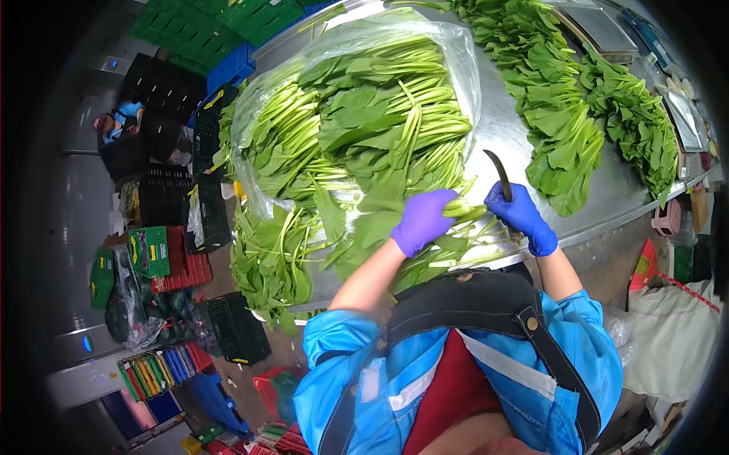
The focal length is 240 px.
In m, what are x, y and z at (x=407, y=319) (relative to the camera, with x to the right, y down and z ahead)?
(0.040, 0.095, 0.278)

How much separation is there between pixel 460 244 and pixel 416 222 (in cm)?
17.9

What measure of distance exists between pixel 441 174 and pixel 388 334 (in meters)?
0.35

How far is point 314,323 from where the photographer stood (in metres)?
0.33

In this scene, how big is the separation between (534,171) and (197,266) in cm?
252.2

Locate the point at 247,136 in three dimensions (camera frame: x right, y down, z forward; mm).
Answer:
(-308, -257, 465)

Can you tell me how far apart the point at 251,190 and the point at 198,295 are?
2.56 meters

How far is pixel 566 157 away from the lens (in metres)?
0.36

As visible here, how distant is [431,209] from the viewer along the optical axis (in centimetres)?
35.5

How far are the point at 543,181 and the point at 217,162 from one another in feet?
4.71

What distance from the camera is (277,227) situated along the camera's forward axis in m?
0.60

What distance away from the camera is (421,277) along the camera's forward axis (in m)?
0.51

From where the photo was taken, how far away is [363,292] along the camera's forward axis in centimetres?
36.3

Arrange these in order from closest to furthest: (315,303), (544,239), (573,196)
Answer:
(544,239)
(573,196)
(315,303)

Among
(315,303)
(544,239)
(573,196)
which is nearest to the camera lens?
(544,239)

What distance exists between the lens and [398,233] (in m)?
0.36

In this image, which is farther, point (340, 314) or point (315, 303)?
point (315, 303)

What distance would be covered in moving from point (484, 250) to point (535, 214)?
0.20m

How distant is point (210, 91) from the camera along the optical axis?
5.153 feet

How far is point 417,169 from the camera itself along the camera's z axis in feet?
1.59

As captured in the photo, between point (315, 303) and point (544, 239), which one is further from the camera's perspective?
point (315, 303)

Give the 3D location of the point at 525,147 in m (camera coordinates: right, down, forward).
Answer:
(0.371, -0.234, 0.454)
